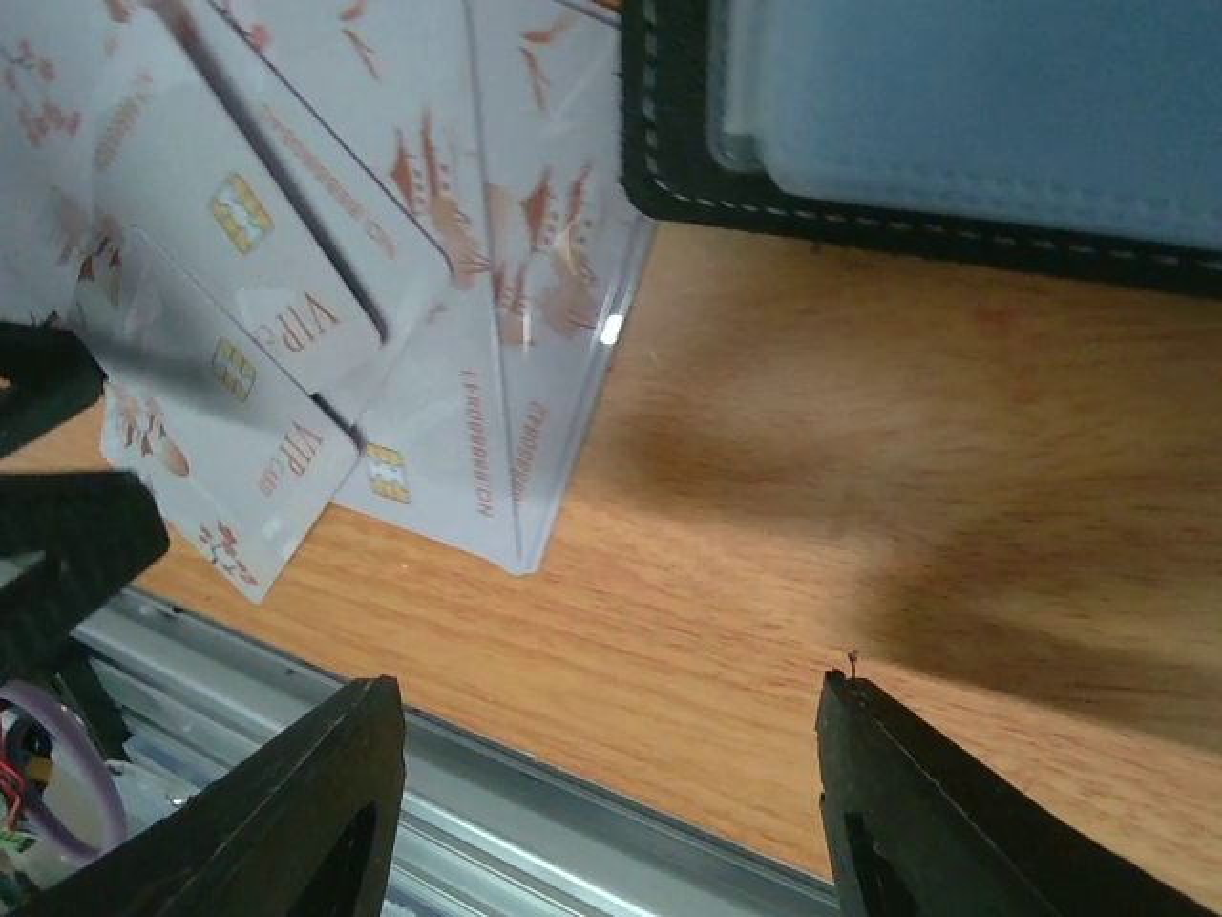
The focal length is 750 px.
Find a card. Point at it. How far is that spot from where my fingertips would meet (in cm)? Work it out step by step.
Where the fingertips would meet: pixel (610, 719), depth ≈ 9.5 cm
Card: pixel (180, 176), depth ≈ 11.9 cm
Ahead = object depth - fingertip depth = 11.9 - 9.5 = 2.4 cm
Right of the fingertips ≈ -6.9 cm
Down from the fingertips ≈ -7.8 cm
Distance = √(ahead² + right² + down²) = √(2.4² + (-6.9)² + (-7.8)²) = 10.7 cm
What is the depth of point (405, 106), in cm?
9.4
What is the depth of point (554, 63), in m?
0.08
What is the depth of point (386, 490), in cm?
13.5
